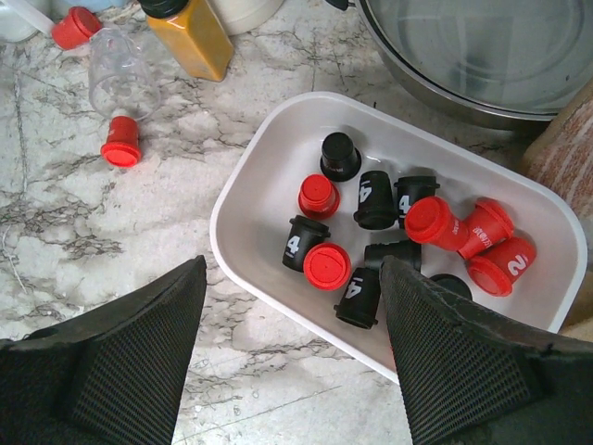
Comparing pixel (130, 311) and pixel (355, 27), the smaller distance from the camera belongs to pixel (130, 311).
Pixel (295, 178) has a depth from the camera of three hundred thirty-six millimetres.
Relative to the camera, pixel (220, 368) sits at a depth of three hundred twenty-six millimetres.
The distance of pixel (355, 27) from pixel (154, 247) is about two hundred ninety-one millimetres.
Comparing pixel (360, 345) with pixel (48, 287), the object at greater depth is pixel (48, 287).
